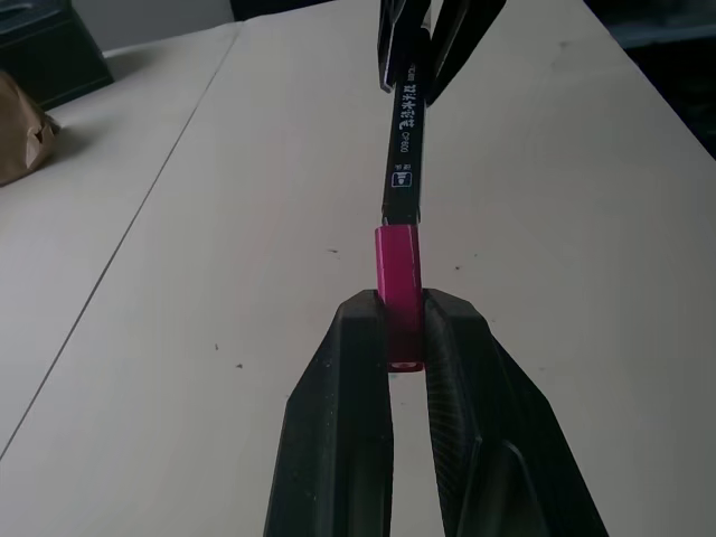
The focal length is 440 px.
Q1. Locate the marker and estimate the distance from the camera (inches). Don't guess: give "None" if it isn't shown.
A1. (x=403, y=158), 4.4 inches

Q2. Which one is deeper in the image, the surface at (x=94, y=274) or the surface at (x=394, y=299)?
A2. surface at (x=94, y=274)

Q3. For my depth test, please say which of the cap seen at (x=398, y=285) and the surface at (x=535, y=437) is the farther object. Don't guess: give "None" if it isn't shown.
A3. cap seen at (x=398, y=285)

